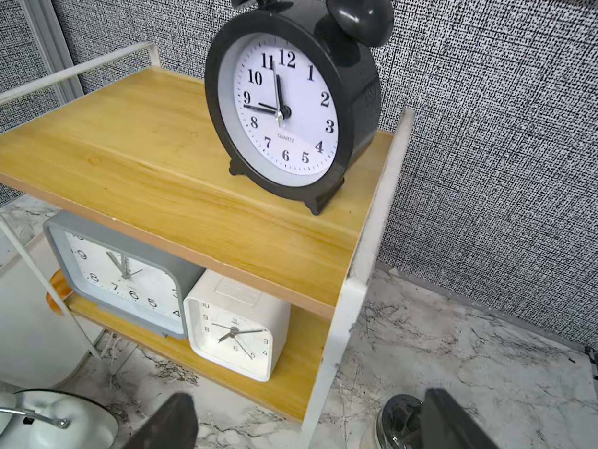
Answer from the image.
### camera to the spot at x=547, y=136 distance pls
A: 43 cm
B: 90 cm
A: 43 cm

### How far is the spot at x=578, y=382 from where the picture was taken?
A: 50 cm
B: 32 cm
A: 50 cm

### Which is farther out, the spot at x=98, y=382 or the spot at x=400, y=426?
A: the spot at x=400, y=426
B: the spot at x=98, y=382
B: the spot at x=98, y=382

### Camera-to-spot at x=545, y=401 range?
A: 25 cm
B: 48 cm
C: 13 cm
B: 48 cm

